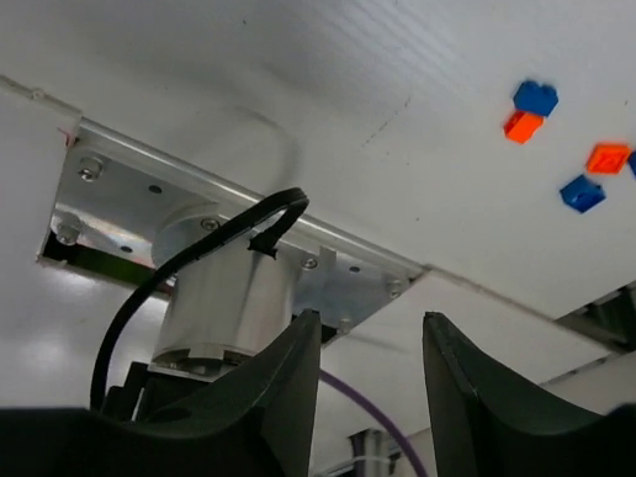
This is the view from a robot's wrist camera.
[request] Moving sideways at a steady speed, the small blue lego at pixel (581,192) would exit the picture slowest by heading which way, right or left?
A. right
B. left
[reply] B.
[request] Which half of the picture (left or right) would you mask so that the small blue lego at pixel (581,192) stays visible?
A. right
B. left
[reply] B.
